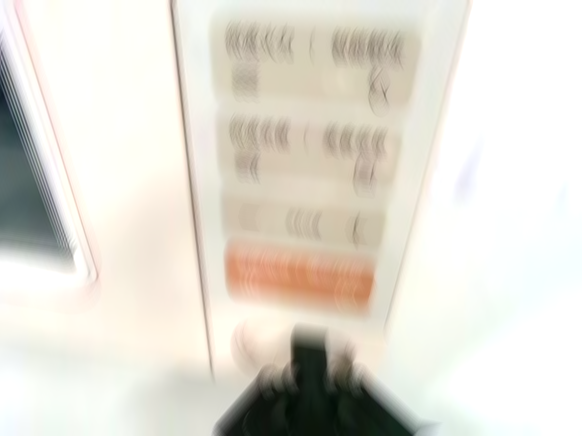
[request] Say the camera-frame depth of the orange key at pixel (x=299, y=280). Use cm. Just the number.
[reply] 14.2
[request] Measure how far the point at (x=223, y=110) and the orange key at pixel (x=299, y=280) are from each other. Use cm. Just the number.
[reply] 7.0
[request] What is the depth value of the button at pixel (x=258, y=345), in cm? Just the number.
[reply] 16.8
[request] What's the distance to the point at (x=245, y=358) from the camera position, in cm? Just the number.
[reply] 17.4
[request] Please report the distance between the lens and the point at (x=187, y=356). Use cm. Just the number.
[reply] 18.3
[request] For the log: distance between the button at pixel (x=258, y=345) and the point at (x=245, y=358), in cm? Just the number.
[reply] 1.3
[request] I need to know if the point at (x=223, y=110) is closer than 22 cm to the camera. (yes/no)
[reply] Yes.
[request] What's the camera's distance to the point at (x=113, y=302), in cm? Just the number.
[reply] 17.1
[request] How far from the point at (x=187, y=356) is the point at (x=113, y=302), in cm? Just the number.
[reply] 4.6
